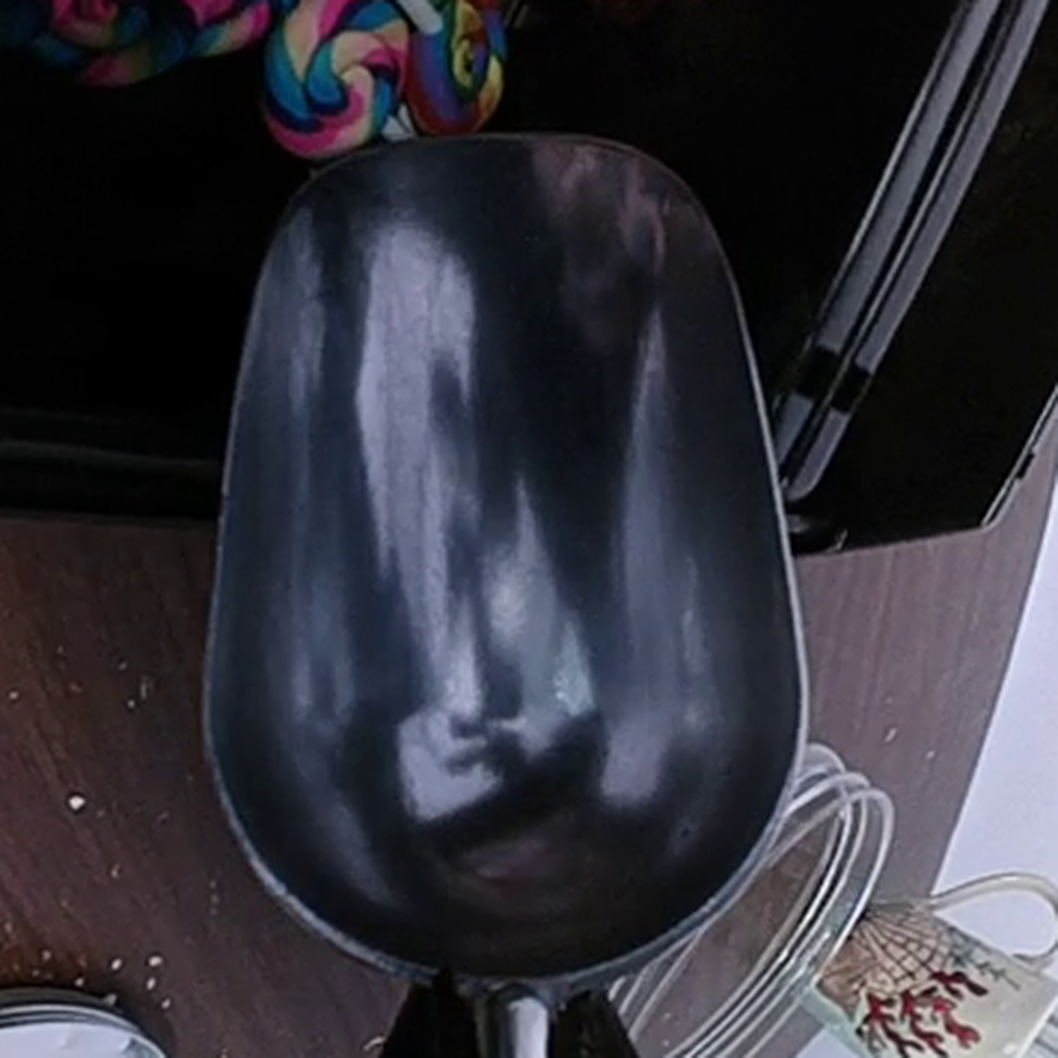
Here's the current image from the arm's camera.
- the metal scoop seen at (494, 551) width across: 5.9 cm
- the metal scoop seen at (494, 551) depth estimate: 10.2 cm
